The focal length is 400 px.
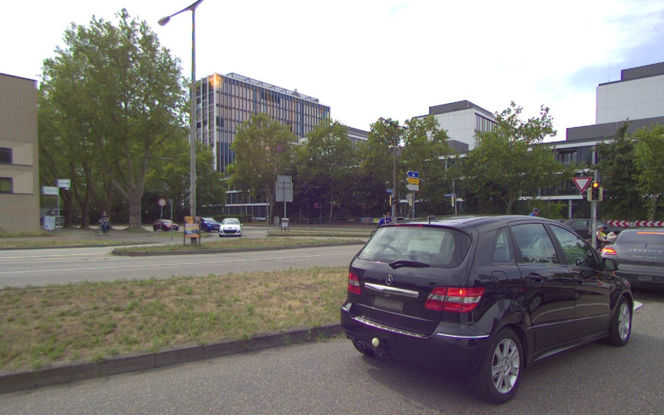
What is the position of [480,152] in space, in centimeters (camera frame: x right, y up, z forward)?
(1540, 550, 4226)

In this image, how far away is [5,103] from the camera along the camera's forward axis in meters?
39.9

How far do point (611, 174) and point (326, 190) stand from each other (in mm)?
33032

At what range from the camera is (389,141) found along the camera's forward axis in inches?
2044

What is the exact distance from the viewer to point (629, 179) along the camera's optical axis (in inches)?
1516

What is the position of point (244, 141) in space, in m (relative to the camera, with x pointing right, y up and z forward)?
(-13.22, 9.49, 61.22)

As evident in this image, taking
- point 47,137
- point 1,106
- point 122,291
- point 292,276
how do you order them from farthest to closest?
point 47,137
point 1,106
point 292,276
point 122,291

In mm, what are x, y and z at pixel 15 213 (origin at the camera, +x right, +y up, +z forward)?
(-31321, -630, 40268)

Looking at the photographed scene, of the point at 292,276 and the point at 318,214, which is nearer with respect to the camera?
the point at 292,276

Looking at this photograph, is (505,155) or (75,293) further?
(505,155)

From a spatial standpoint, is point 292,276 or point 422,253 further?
point 292,276

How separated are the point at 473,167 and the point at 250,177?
34843 mm

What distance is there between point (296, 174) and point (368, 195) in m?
12.9

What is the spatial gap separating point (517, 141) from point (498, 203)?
6.95 meters

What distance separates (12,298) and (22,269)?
185 inches

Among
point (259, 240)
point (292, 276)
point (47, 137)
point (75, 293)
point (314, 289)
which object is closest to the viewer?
point (75, 293)

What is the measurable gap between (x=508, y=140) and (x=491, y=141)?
7.18 ft

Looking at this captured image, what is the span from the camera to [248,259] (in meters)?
12.4

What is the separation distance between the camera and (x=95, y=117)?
41.2 m

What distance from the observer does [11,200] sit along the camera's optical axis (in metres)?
40.1

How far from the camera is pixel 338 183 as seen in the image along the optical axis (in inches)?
2206

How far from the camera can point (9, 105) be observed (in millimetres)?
40174

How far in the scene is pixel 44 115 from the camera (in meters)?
57.5
